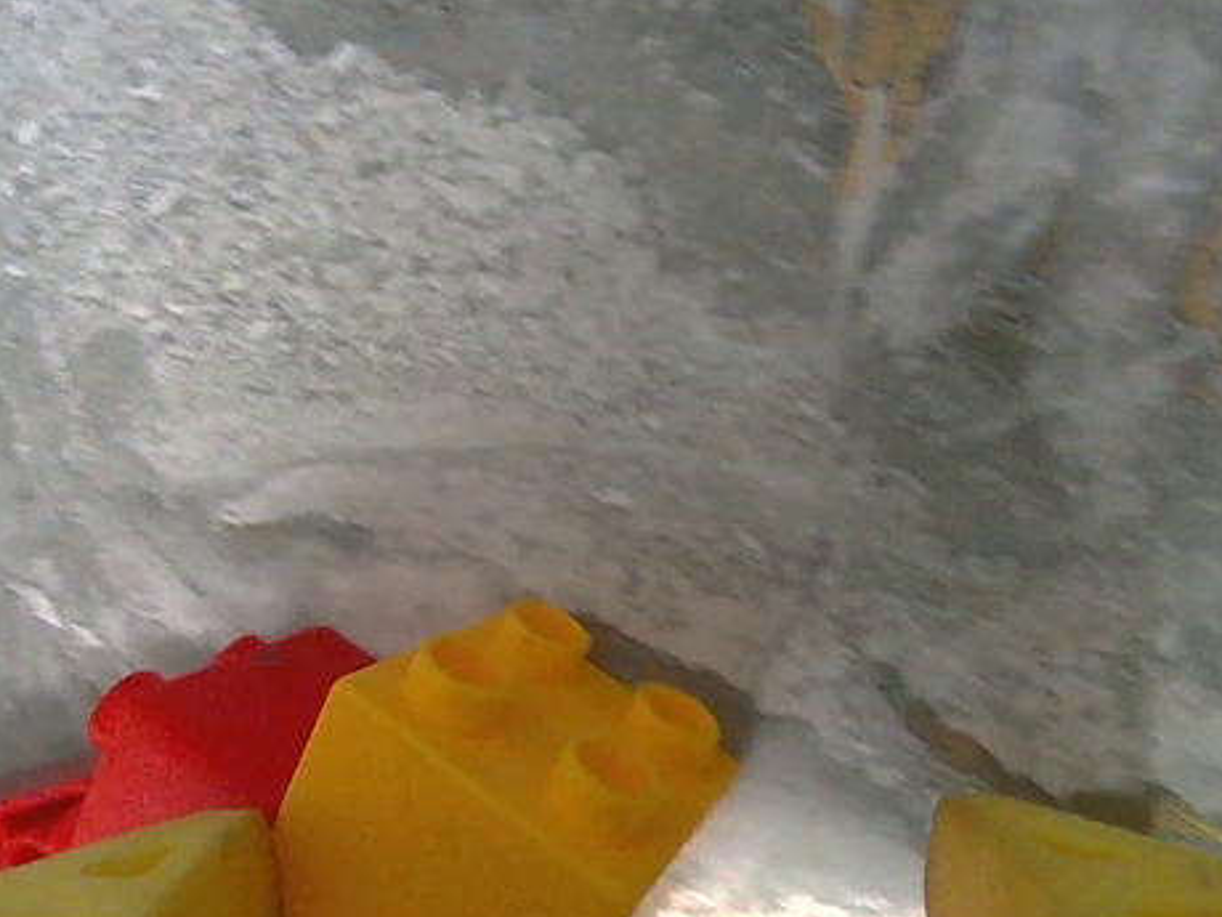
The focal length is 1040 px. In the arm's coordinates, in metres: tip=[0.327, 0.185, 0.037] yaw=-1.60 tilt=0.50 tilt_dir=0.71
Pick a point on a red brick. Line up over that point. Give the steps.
Red brick: pixel (205, 726)
Spot straight below the gripper: (605, 854)
Offset right in the image: about -0.041 m
Offset up in the image: about 0.009 m
Image right, in the arm's axes = (cos(yaw), sin(yaw)) = (cos(-1.60), sin(-1.60)) = (-0.029, -1.000)
Image up, in the arm's axes = (-sin(yaw), cos(yaw)) = (1.000, -0.029)
Move = offset right * image right + offset up * image up = -0.041 * (-0.029, -1.000) + 0.009 * (1.000, -0.029) = (0.010, 0.041) m
Goal = tip + move = (0.327, 0.185) + (0.010, 0.041) = (0.337, 0.226) m
Length of the move = sqrt(0.010^2 + 0.041^2) = 0.042 m
Lined up before the move (within 0.02 m)? 0.042 >= 0.02, so no
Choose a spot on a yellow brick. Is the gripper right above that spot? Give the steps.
Yellow brick: pixel (471, 873)
Spot straight below the gripper: (605, 854)
Offset right in the image: about -0.008 m
Offset up in the image: about 0.003 m
Image right, in the arm's axes = (cos(yaw), sin(yaw)) = (cos(-1.60), sin(-1.60)) = (-0.029, -1.000)
Image up, in the arm's axes = (-sin(yaw), cos(yaw)) = (1.000, -0.029)
Move = offset right * image right + offset up * image up = -0.008 * (-0.029, -1.000) + 0.003 * (1.000, -0.029) = (0.003, 0.008) m
Goal = tip + move = (0.327, 0.185) + (0.003, 0.008) = (0.330, 0.193) m
Length of the move = sqrt(0.003^2 + 0.008^2) = 0.009 m
Lined up (within 0.02 m)? 0.009 < 0.02, so yes
